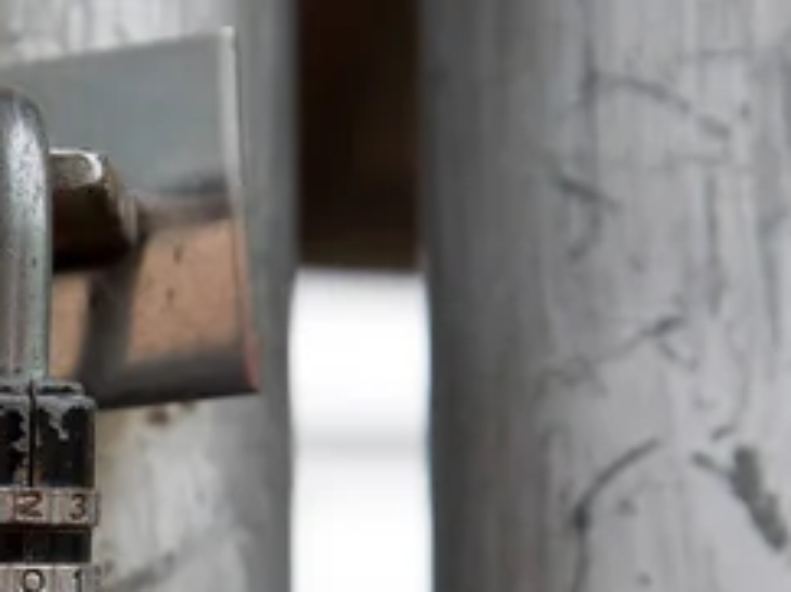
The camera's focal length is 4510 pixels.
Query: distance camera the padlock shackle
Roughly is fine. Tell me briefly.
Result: Around 496 mm.
